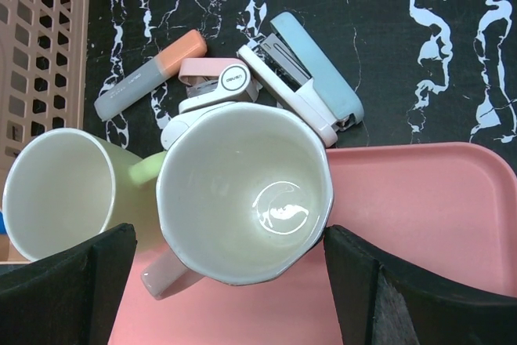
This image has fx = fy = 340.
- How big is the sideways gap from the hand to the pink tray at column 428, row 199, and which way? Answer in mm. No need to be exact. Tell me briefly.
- Close to 134 millimetres right.
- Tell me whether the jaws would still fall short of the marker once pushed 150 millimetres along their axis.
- yes
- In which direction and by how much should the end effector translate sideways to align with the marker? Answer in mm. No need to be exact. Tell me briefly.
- Just about 63 millimetres left.
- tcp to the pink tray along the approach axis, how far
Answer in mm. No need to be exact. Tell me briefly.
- Around 60 millimetres forward.
